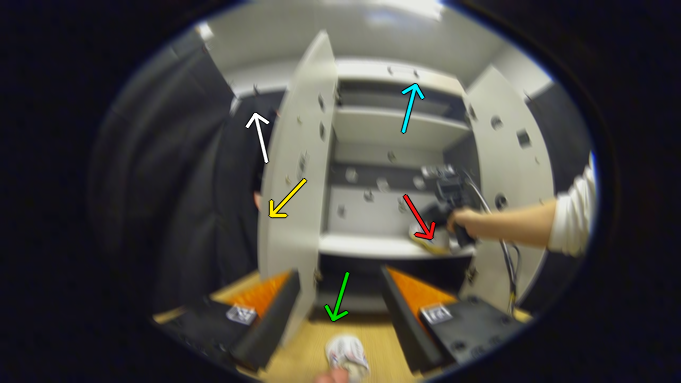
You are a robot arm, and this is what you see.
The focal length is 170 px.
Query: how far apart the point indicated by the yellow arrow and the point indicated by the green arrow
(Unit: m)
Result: Around 0.468 m, point to point.
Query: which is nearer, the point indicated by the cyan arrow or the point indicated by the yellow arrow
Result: The point indicated by the yellow arrow, I think.
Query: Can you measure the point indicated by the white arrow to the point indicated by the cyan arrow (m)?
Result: ~0.927 m
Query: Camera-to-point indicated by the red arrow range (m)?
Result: Roughly 0.372 m from the viewpoint.
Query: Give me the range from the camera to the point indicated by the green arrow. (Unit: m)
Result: The camera is 0.388 m from the point indicated by the green arrow.
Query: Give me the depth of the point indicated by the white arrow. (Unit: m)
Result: I'd say 0.881 m.
